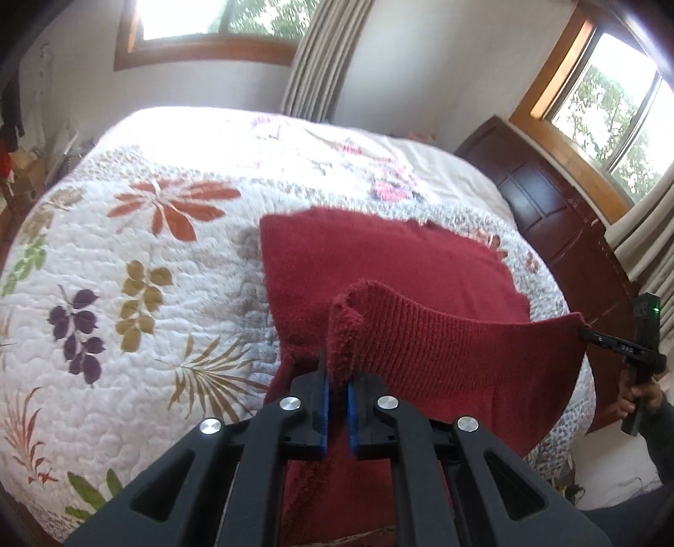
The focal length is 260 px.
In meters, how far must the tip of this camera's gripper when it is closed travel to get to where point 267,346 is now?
0.13

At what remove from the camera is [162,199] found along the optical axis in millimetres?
251

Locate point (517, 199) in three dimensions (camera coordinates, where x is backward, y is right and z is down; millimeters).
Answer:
(-1078, 971, -473)

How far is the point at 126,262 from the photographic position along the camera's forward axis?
201 mm

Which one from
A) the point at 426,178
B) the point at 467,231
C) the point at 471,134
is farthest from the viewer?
the point at 471,134

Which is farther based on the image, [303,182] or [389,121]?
[389,121]

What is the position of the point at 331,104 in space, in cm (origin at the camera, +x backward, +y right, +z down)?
(-144.1, -3.8, -124.7)

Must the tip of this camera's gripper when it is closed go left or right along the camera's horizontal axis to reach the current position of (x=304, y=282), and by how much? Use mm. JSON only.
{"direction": "left", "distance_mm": 32}

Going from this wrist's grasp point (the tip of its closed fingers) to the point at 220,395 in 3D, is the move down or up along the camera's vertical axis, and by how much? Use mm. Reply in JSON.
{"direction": "down", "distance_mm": 59}

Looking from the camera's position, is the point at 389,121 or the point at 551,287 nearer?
the point at 551,287

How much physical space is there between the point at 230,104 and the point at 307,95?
0.55 m

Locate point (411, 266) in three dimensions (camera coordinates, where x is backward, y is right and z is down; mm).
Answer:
(-306, 90, -25)

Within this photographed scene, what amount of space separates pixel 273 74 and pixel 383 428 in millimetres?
1940

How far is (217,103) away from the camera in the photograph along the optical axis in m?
1.31

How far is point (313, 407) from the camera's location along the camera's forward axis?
0.08 meters

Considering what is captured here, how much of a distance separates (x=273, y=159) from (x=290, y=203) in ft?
1.83

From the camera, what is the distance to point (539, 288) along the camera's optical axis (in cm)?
52.5

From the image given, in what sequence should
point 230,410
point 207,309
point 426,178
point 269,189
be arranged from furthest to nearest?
1. point 426,178
2. point 269,189
3. point 207,309
4. point 230,410

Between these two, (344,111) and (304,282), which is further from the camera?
(344,111)

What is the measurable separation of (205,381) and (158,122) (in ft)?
3.85

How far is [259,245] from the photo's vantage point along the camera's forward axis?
294 mm

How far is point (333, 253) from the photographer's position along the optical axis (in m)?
0.28

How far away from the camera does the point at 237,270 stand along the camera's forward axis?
264mm

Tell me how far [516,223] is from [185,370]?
56.98 inches

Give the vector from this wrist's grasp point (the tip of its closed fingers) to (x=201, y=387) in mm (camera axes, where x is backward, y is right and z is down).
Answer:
(-60, -119, 53)

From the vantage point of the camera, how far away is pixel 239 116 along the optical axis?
0.91 m

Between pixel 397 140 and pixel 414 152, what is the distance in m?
0.13
